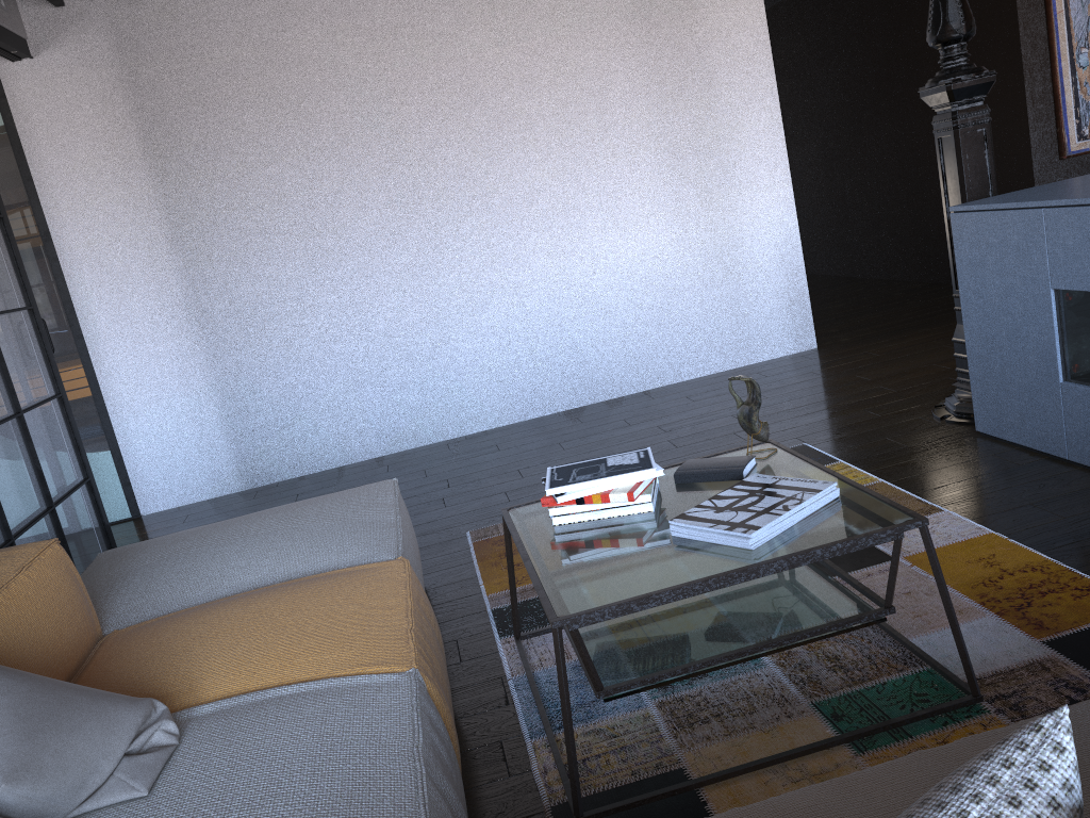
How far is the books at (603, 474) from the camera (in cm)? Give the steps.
Endpoints: (544, 485), (656, 463)
Physical size ≈ 27.9 cm
Size in the image = √((656 - 544)² + (485 - 463)²) = 114 px
Focal length ≈ 940 px
Depth = focal length × physical size / size in the image = 940 × 27.9 / 114 = 230.1 cm
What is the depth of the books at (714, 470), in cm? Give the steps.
Endpoints: (674, 475), (756, 463)
Physical size ≈ 20.9 cm
Size in the image = √((756 - 674)² + (475 - 463)²) = 83 px
Depth = focal length × physical size / size in the image = 940 × 20.9 / 83 = 236.7 cm
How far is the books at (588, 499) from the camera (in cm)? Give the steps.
Endpoints: (542, 506), (646, 489)
Physical size ≈ 25.7 cm
Size in the image = √((646 - 542)² + (506 - 489)²) = 105 px
Depth = focal length × physical size / size in the image = 940 × 25.7 / 105 = 230.1 cm
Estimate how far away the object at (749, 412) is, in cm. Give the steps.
Endpoints: (740, 375), (763, 459)
Physical size ≈ 22.4 cm
Size in the image = √((763 - 740)² + (459 - 375)²) = 87 px
Depth = focal length × physical size / size in the image = 940 × 22.4 / 87 = 242.0 cm
